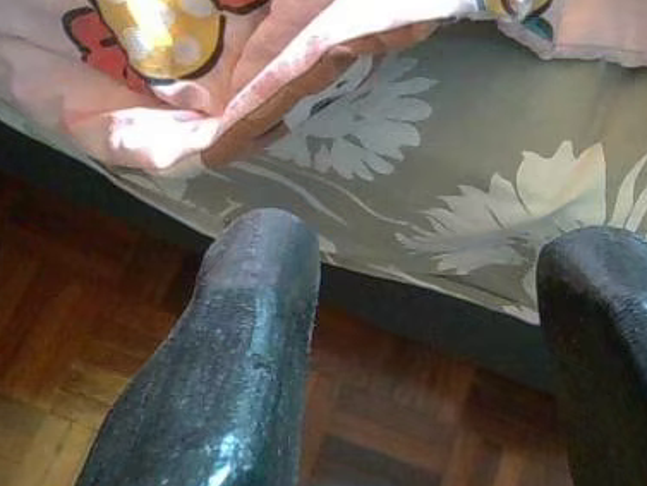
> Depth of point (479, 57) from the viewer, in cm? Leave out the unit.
32.8
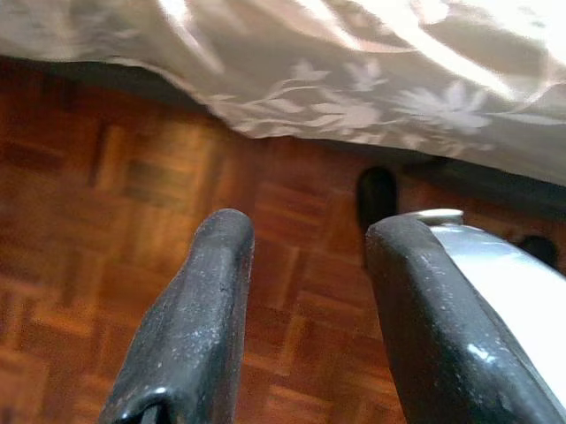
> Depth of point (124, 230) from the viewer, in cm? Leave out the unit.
71.3
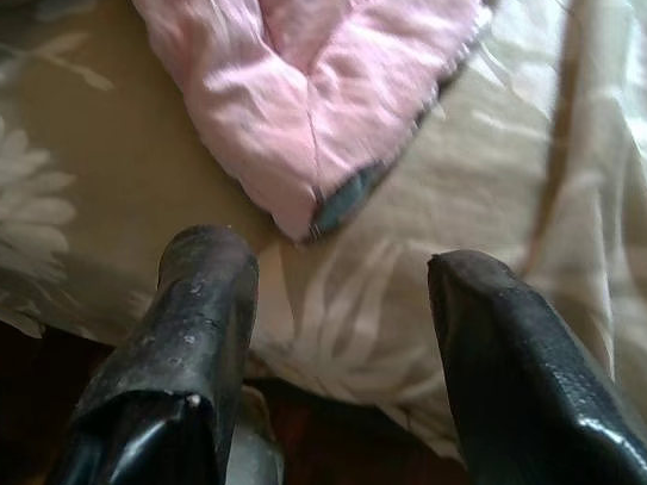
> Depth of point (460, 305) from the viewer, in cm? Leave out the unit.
8.4
